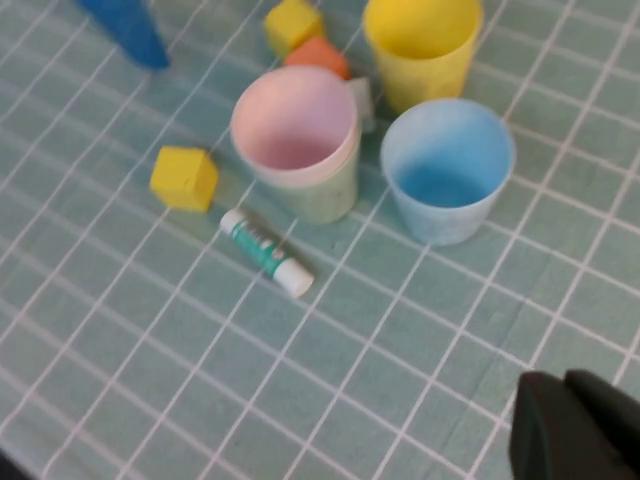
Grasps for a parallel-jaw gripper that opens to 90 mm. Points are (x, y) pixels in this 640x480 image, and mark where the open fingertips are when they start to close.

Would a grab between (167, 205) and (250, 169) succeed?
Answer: No

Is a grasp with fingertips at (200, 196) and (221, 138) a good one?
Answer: No

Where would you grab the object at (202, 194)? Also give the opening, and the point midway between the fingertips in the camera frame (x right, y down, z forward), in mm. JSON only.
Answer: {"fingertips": [[193, 218], [212, 158]], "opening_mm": 54, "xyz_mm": [-88, -48, 484]}

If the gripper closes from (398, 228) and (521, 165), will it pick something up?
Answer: Yes

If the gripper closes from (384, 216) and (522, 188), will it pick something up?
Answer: Yes

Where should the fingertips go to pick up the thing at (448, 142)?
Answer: [[380, 202], [517, 169]]

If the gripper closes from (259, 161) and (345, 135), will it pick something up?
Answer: No

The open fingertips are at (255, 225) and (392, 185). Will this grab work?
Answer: No

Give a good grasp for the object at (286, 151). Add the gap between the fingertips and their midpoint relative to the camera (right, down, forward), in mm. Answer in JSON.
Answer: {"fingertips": [[235, 163], [364, 119]], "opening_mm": 90, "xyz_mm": [-8, -71, 398]}

